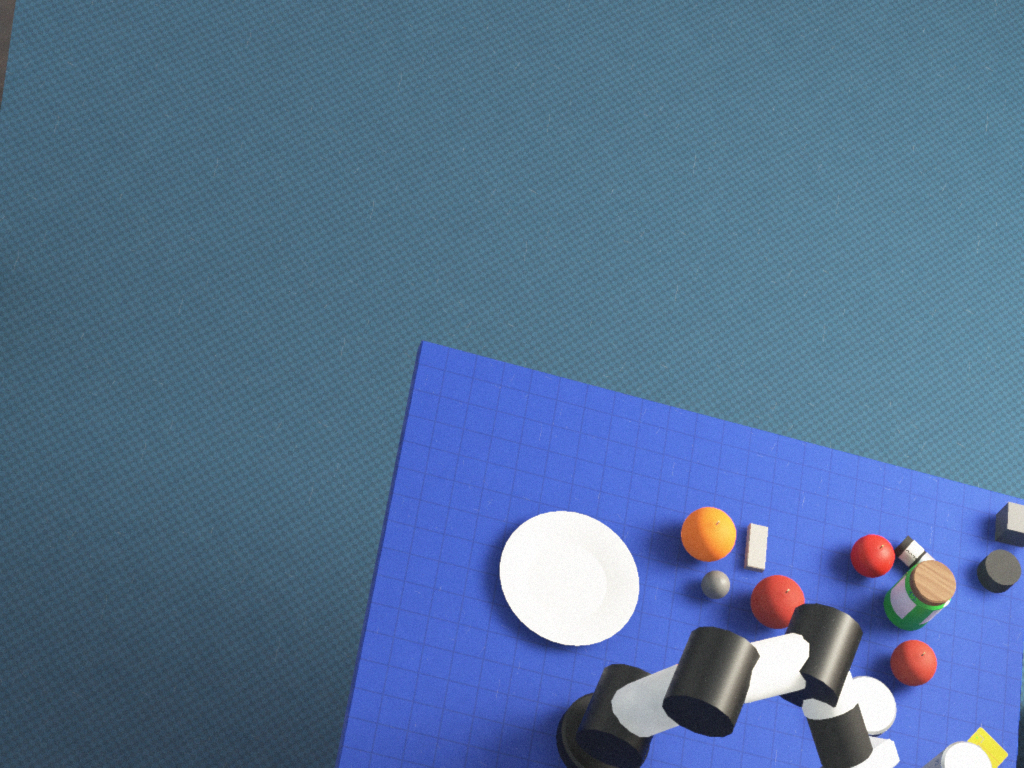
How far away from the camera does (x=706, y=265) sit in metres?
4.597

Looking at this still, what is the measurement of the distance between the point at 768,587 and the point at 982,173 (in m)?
1.652

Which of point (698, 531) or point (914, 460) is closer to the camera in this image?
point (698, 531)

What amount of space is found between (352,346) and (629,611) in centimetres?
106.4

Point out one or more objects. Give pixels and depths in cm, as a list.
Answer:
- ball [715, 584]: 346.8 cm
- battery [911, 552]: 357.8 cm

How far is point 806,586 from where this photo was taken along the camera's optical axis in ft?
11.632

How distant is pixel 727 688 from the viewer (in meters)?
3.045

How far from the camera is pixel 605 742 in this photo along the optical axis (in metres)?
3.228

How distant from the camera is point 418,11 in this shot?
4690mm

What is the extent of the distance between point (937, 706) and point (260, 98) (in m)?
1.737

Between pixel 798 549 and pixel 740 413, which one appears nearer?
pixel 798 549

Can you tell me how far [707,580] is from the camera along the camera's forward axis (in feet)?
11.396

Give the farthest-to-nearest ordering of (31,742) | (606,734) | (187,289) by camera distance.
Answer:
1. (187,289)
2. (31,742)
3. (606,734)

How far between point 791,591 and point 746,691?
0.407 meters

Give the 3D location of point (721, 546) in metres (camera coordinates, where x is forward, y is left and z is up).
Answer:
(3.472, -0.289, -0.224)

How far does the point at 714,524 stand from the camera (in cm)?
347.2

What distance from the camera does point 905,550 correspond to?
11.742ft

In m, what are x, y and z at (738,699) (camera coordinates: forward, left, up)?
(3.056, -0.275, -0.383)
